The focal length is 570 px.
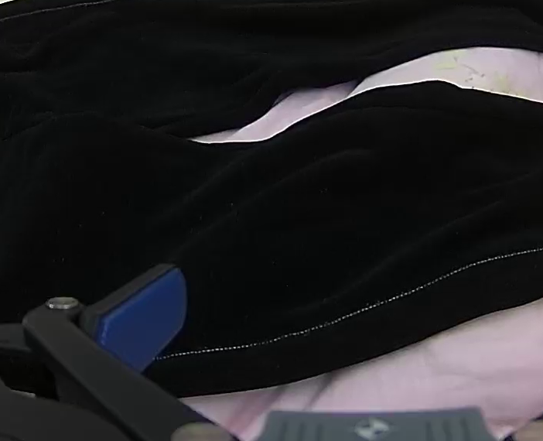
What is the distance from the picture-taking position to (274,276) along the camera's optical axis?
0.495m

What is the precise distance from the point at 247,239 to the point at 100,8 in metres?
0.406

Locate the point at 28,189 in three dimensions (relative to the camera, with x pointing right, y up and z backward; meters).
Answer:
(-0.246, 0.022, -0.542)

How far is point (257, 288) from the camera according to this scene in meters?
0.494

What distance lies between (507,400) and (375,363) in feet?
0.362

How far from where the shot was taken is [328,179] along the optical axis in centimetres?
51.3

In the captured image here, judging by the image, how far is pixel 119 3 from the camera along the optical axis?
70.1cm

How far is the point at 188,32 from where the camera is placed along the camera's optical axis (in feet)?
2.202

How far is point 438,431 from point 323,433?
12 mm

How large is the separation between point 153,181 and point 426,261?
0.271 m

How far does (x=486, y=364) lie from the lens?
0.429 meters

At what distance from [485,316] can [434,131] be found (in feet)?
0.584

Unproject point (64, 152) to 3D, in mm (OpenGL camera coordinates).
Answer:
(-213, 62, -558)

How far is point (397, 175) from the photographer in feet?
1.674

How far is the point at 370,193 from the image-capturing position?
0.508 meters

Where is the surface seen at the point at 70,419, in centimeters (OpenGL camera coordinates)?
(-2.5, -2.5, -6.4)

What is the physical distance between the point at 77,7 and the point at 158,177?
0.326m

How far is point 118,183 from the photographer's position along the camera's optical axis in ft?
1.816
